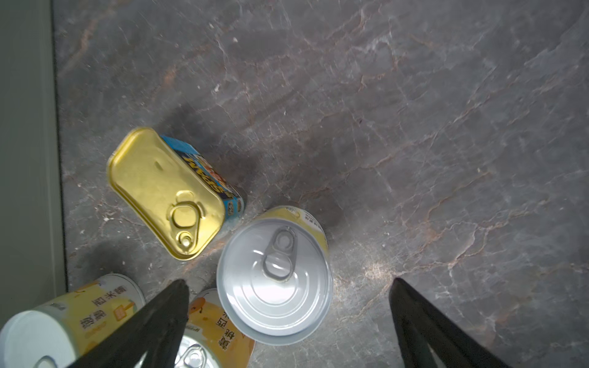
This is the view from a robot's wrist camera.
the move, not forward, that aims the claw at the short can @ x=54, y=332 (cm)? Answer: Lining the jaws up with the short can @ x=54, y=332 requires a translation of 17.2 cm left and 7.8 cm down.
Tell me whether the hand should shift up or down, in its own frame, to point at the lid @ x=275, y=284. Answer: In the gripper's frame, pointing straight at the lid @ x=275, y=284 requires the gripper to move down.
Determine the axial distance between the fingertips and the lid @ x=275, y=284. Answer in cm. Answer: Only counting the approach direction, the lid @ x=275, y=284 is forward of the fingertip plane by 2.7 cm.
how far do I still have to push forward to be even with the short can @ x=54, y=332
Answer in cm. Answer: In the gripper's forward direction, the gap from the tips to the short can @ x=54, y=332 measures 2.7 cm.
